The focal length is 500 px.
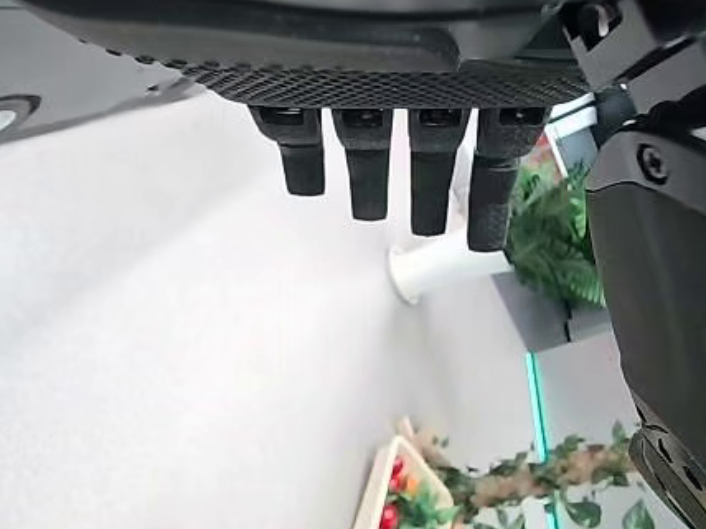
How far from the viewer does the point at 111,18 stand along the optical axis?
5.8cm

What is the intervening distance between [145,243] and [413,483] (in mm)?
970

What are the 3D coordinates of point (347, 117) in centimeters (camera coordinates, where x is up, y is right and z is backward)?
(3.6, -0.1, -12.3)

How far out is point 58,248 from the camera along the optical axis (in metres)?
0.836

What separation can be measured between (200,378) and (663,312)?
991 mm

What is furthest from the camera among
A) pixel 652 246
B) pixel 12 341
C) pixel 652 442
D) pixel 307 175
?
pixel 12 341

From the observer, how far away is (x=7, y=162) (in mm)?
816

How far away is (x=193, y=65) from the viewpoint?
0.071 metres

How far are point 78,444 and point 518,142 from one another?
0.802 metres

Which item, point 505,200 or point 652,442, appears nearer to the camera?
point 652,442

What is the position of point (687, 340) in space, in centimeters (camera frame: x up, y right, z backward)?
(-1.0, 4.6, -6.6)

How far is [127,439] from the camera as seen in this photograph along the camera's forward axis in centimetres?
80.9

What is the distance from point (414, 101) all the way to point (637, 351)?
0.058m

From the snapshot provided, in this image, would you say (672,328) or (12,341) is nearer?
(672,328)

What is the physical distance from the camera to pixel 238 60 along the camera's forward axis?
0.213ft

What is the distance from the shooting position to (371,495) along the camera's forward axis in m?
1.293

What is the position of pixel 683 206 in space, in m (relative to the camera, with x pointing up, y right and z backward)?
(0.007, 0.040, -0.057)

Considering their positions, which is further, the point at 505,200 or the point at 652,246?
the point at 505,200

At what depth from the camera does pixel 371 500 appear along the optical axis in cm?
128.0

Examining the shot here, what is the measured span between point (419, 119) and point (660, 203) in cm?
7.0

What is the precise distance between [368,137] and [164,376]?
0.873 m

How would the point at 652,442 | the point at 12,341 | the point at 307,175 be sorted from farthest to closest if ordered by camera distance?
the point at 12,341
the point at 307,175
the point at 652,442

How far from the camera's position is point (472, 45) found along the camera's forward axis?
0.059 m
